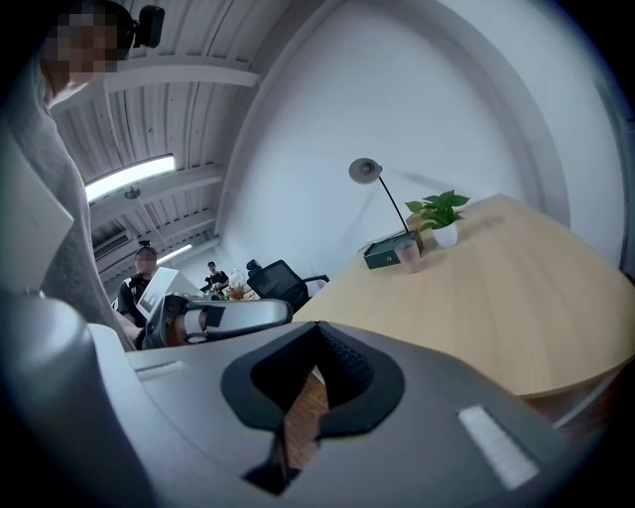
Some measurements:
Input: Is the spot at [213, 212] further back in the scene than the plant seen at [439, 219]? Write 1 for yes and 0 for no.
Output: 1
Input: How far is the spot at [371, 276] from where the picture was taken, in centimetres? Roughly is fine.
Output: 62 centimetres
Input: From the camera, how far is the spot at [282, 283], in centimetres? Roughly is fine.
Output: 145 centimetres
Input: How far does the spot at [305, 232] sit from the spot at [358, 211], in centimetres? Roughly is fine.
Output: 68 centimetres
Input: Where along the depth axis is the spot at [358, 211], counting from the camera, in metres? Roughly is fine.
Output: 1.14 metres
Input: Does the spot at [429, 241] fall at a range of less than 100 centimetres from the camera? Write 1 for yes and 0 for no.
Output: 1
